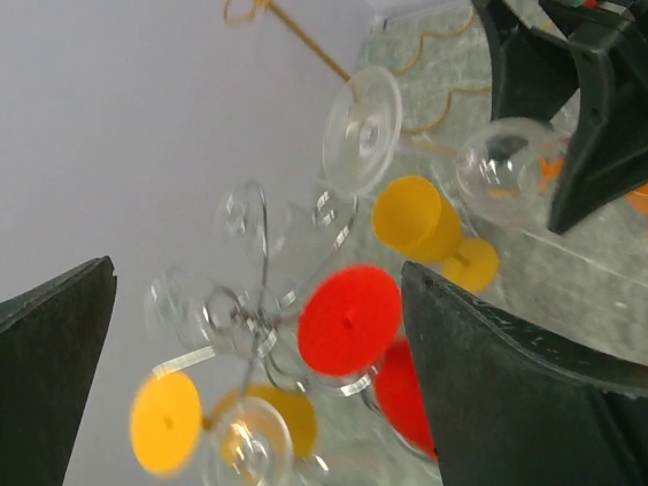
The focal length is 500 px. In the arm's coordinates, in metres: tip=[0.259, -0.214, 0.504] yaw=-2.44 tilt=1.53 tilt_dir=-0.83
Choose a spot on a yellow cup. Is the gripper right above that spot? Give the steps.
Yellow cup: at (417, 228)
Going straight down, the gripper lands at: (635, 472)
Error right in the image ≈ -0.094 m
Error up in the image ≈ 0.233 m
Image right, in the arm's axes = (cos(yaw), sin(yaw)) = (cos(-2.44), sin(-2.44)) = (-0.764, -0.645)
Image up, in the arm's axes = (-sin(yaw), cos(yaw)) = (0.645, -0.764)
Move = error right · image right + error up · image up = -0.094 · (-0.764, -0.645) + 0.233 · (0.645, -0.764) = (0.222, -0.117) m
Goal = tip + move = (0.259, -0.214) + (0.222, -0.117) = (0.481, -0.331) m
Distance to move = √(0.222² + (-0.117)²) = 0.251 m
Lined up (within 0.02 m)? 0.251 ≥ 0.02, so no
